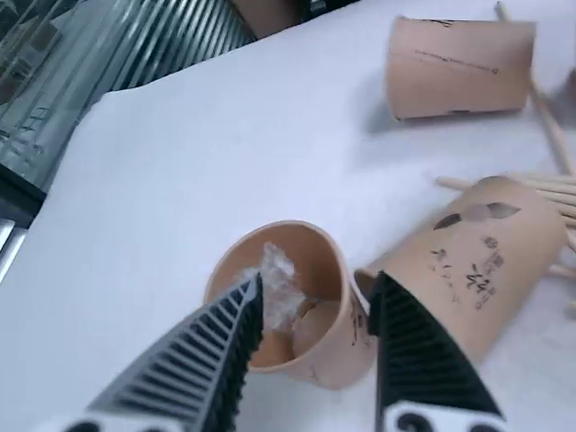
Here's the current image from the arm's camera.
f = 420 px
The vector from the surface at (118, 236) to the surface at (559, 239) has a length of 13 in.
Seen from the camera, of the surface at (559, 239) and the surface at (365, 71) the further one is the surface at (365, 71).
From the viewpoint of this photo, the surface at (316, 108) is 13 in away.
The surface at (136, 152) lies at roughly 16 in from the camera.
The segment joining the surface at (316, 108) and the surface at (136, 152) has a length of 7 in.
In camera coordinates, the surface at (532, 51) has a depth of 10 in.
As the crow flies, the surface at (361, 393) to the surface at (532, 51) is 8 in.
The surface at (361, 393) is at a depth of 9 in.
